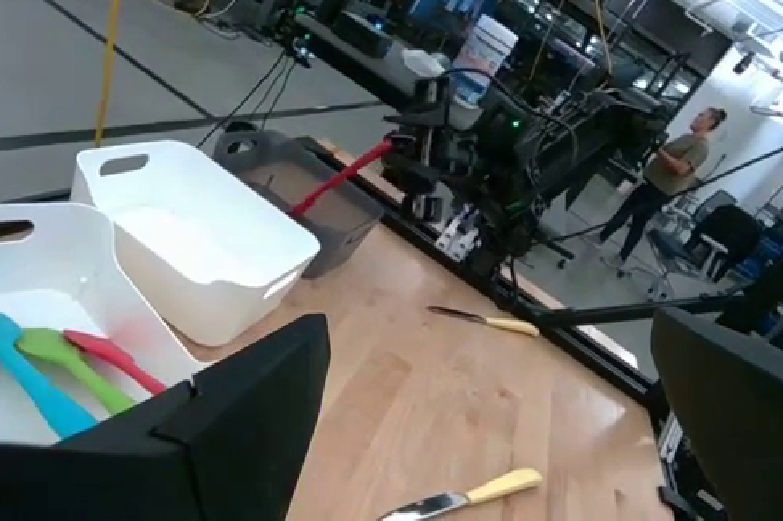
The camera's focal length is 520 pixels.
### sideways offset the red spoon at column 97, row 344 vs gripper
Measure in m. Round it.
left by 0.24 m

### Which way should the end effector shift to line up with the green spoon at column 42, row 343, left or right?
left

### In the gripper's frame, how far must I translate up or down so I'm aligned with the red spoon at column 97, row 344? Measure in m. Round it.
down by 0.13 m

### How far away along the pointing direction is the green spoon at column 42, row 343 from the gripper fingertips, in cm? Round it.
19 cm

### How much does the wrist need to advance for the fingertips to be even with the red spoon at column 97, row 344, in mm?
201 mm

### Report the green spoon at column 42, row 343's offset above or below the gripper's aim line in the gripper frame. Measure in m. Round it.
down by 0.12 m

